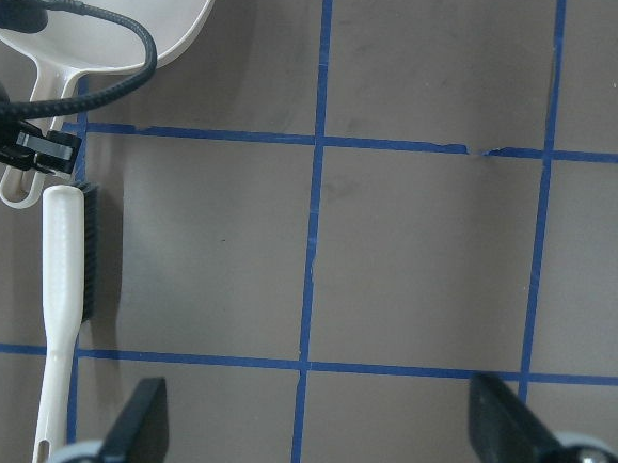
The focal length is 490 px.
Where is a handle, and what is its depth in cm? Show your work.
Position in the image: (64, 201)
Edge pixels: (45, 324), (79, 325)
Size in the image = sqrt((79 - 45)**2 + (325 - 324)**2) = 34 px
Physical size ~ 3.1 cm
Depth = focal length * physical size / size in the image = 490 * 3.1 / 34 = 44.7 cm
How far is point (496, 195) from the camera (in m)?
0.512
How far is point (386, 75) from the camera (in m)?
0.502
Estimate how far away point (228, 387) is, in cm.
52.7
